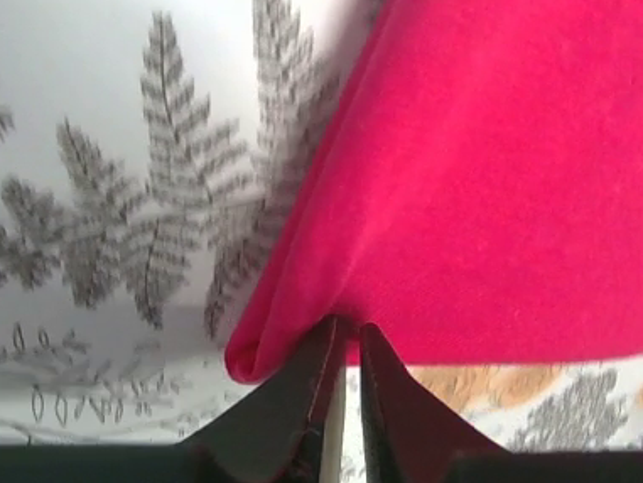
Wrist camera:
Do you think pixel (x=289, y=210) or pixel (x=329, y=419) is closer to the camera? Pixel (x=329, y=419).
Pixel (x=211, y=152) — depth? Round it. 11 cm.
camera to pixel (x=529, y=267) distance pls
Round it. 16 cm.
